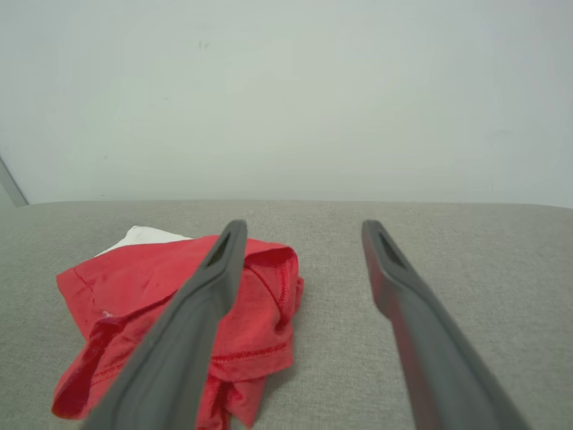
Prompt: Depth of the point at 563,362 from the viewer, in inches? Tell me briefly.
Response: Looks like 8.0 inches.

Prompt: Checking: how far is the point at 526,134 from the point at 423,309, in inches? Tell me briefly.
Response: Somewhere around 24.3 inches.

Prompt: Work out how far the point at 410,323 is from the stitched hem at 255,353. [inches] Answer in a sentence.
Response: It's about 6.0 inches.

Prompt: Depth of the stitched hem at 255,353 from the viewer, in inches? Answer in a sentence.
Response: The depth is 7.7 inches.

Prompt: Estimate how far from the lens the point at 423,309 is. [inches] Tell me briefly.
Response: Roughly 2.7 inches from the viewpoint.

